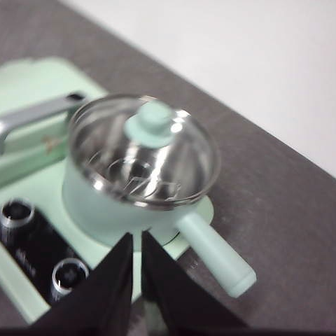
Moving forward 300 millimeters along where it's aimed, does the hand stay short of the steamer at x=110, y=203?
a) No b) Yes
a
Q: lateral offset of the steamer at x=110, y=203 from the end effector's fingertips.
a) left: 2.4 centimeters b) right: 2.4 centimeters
a
